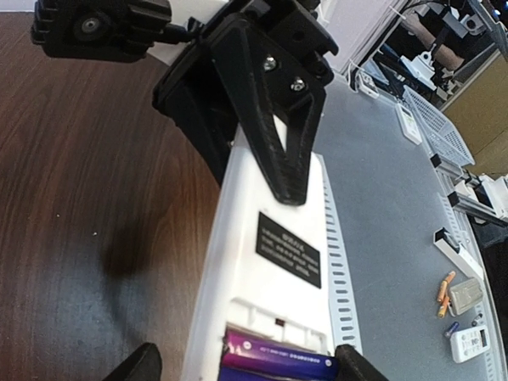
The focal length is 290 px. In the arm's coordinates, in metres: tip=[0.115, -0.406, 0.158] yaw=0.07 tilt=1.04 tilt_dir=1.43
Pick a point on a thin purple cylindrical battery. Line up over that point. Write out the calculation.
Thin purple cylindrical battery: pixel (248, 352)
Spot straight below the gripper: (246, 359)
Offset right in the picture ≈ -0.009 m
Offset up in the picture ≈ 0.001 m
Picture right, in the arm's axes = (cos(yaw), sin(yaw)) = (cos(0.07), sin(0.07)) = (0.998, 0.070)
Picture up, in the arm's axes = (-sin(yaw), cos(yaw)) = (-0.070, 0.998)
Move = offset right × picture right + offset up × picture up = -0.009 × (0.998, 0.070) + 0.001 × (-0.070, 0.998) = (-0.009, 0.000) m
Target = tip + move = (0.115, -0.406) + (-0.009, 0.000) = (0.106, -0.406) m
Distance to move = √((-0.009)² + 0.000²) = 0.009 m
Lined up already (within 0.02 m)? 0.009 < 0.02, so yes
